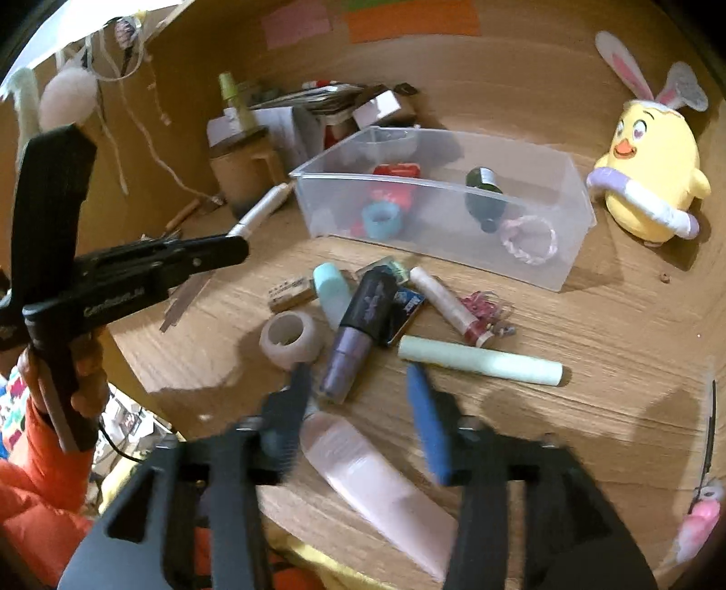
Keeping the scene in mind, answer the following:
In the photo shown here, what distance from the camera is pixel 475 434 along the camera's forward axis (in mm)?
70

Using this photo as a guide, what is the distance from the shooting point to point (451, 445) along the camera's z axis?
0.067 m

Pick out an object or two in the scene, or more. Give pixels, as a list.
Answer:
- blue tape ring (382, 220)

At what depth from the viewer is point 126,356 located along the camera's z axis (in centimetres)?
22.7

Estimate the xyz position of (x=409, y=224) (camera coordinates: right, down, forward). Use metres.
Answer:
(0.042, -0.064, 0.225)

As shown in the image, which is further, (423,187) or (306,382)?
(423,187)

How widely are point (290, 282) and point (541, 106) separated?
0.411 meters

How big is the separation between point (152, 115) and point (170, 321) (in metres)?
0.412

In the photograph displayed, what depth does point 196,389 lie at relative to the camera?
7.43 inches

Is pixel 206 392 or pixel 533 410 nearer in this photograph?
pixel 533 410

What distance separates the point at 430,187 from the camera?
0.186 m

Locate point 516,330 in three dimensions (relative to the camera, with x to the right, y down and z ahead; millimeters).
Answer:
(112, 21, 176)

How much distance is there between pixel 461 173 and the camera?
1.005 ft

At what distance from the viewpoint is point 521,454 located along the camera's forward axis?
0.063 meters

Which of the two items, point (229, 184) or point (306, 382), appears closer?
point (306, 382)

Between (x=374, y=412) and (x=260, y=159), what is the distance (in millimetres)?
307

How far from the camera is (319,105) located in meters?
0.319

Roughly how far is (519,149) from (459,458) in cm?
32.0
